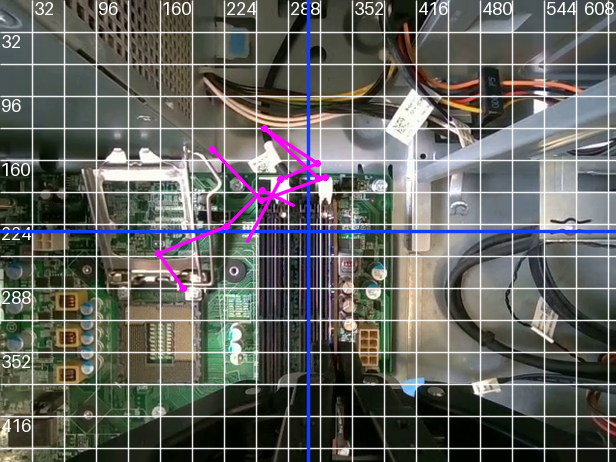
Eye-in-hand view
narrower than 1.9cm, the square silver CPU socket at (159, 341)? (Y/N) N
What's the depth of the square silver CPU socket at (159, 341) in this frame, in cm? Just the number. 19.2
